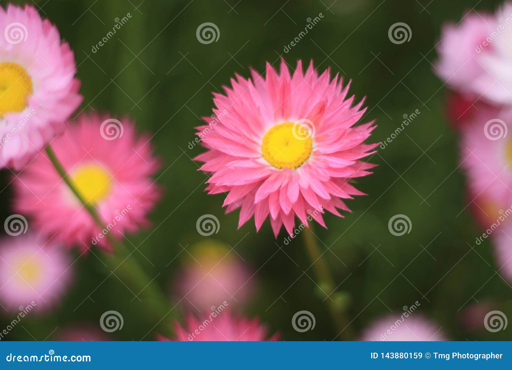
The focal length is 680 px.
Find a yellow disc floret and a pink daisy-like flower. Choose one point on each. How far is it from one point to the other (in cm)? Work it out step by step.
Yellow disc floret: at (286, 145), depth ≈ 12.6 cm
Pink daisy-like flower: at (285, 145), depth ≈ 12.6 cm
Gap across the image ≈ 0.0 cm
Depth gap = 12.6 - 12.6 = 0.0 cm
Distance = √(gap across the image² + depth gap²) = √(0.0² + 0.0²) = 0.0 cm
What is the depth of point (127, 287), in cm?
15.3
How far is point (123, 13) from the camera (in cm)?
16.4
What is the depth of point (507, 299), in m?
0.149
